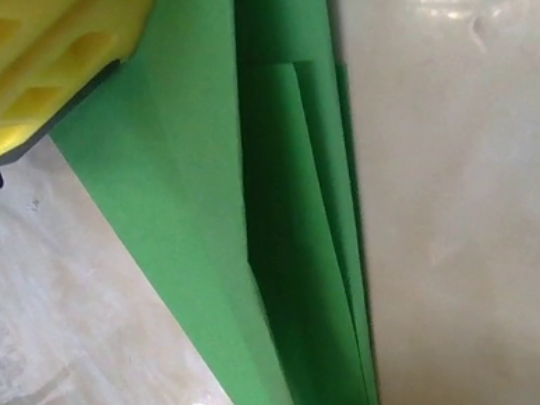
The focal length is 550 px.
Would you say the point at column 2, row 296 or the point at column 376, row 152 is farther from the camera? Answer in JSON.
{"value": "point at column 2, row 296"}

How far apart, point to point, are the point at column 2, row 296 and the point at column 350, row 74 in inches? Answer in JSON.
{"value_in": 8.4}

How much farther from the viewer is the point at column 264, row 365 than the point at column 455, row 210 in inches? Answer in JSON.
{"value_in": 1.3}

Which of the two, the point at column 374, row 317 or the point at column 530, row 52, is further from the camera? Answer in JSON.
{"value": "point at column 374, row 317"}

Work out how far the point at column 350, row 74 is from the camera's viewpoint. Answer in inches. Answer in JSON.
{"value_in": 2.7}

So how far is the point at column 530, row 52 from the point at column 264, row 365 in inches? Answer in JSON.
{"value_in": 2.6}

